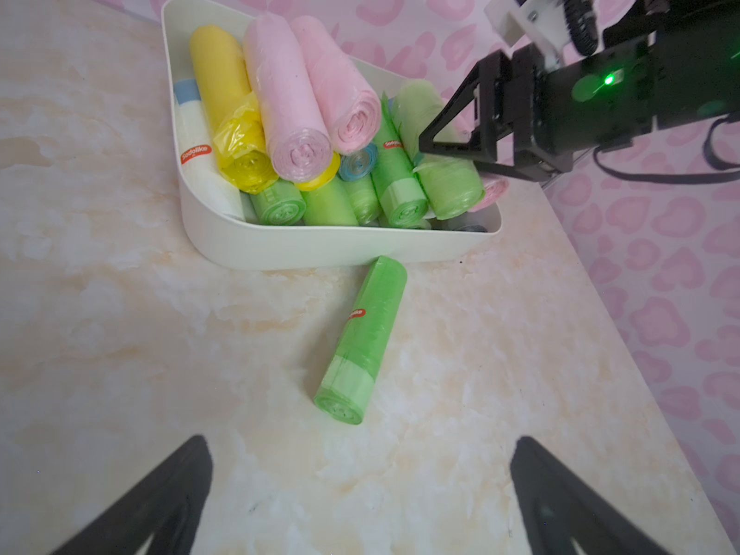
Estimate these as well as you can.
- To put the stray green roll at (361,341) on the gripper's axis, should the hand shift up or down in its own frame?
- Down
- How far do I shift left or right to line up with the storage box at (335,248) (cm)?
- Left: 2 centimeters
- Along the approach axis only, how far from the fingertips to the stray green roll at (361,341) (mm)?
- About 143 millimeters
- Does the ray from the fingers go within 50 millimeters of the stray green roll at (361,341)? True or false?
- False
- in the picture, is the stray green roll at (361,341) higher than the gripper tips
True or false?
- True
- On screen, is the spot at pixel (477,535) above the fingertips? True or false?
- False
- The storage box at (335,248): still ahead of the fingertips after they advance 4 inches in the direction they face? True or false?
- True
